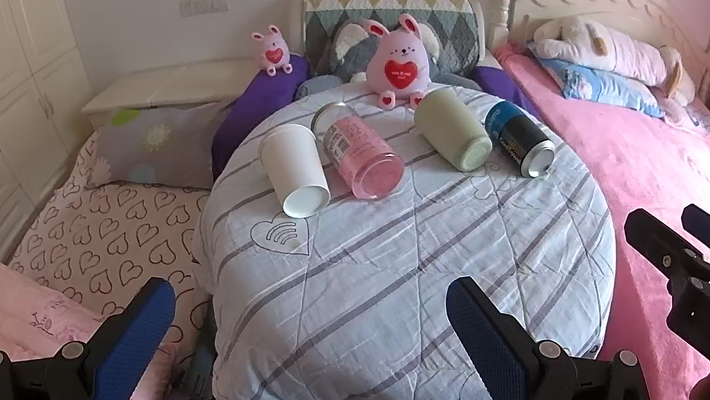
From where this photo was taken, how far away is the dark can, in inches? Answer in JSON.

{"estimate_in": 15.7}

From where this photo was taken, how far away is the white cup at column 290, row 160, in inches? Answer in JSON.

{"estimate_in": 14.1}

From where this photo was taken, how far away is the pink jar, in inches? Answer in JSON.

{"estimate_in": 13.8}

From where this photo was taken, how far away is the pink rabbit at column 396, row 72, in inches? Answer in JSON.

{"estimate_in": 20.6}

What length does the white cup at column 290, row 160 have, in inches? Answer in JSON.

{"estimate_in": 4.3}

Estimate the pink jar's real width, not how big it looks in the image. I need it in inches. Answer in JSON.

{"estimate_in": 2.4}

